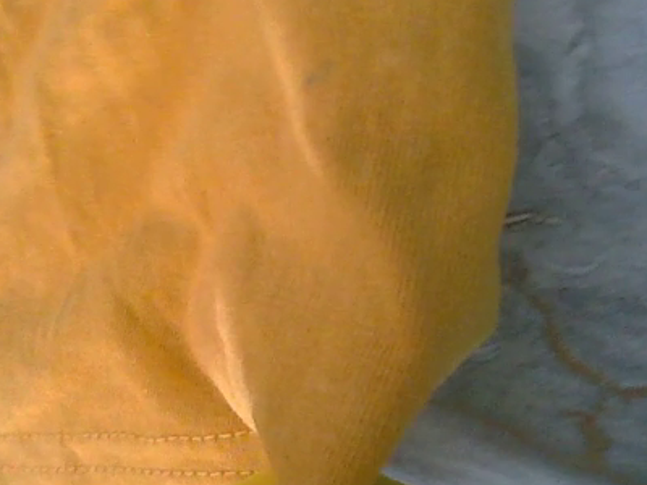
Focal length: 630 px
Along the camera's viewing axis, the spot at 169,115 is 12.0 cm out.
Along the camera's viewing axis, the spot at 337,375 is 8.3 cm out.
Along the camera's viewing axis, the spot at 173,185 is 11.9 cm out.
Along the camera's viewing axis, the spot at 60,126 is 13.4 cm out.
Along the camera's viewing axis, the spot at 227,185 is 10.8 cm out.
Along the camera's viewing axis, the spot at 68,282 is 14.6 cm out.
